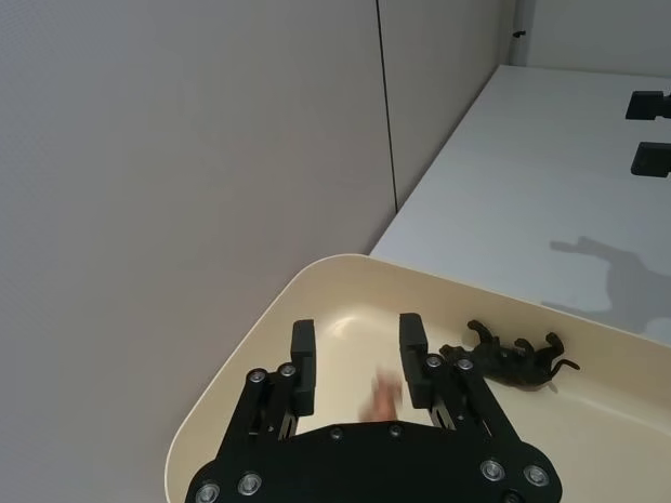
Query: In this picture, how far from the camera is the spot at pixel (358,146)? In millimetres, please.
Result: About 446 mm.
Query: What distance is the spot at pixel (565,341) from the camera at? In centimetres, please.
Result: About 33.6 cm.
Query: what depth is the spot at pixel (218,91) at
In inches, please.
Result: About 9.9 in.
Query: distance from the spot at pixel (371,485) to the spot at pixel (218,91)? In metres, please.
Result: About 0.227 m.
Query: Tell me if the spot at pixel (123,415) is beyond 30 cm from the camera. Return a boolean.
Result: False
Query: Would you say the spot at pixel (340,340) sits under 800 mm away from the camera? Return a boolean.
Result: True
